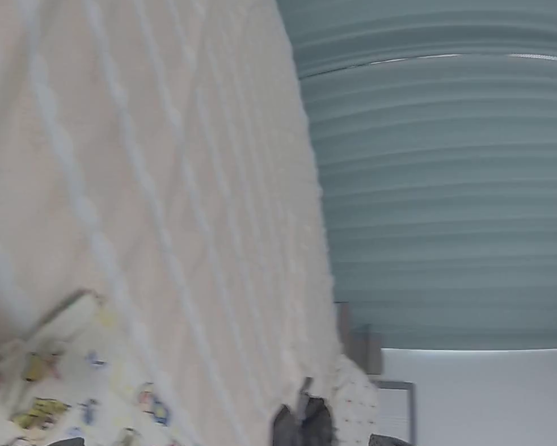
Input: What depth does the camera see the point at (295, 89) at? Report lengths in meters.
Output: 1.03 meters or so.
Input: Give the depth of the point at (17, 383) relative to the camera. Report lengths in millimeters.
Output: Its depth is about 101 millimeters.
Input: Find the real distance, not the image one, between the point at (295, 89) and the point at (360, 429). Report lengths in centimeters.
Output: About 147 centimeters apart.
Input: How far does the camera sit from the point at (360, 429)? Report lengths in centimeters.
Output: The camera is 118 centimeters from the point at (360, 429).
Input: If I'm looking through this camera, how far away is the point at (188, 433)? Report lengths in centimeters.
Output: 24 centimeters, roughly.
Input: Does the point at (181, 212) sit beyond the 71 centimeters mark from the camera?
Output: No.
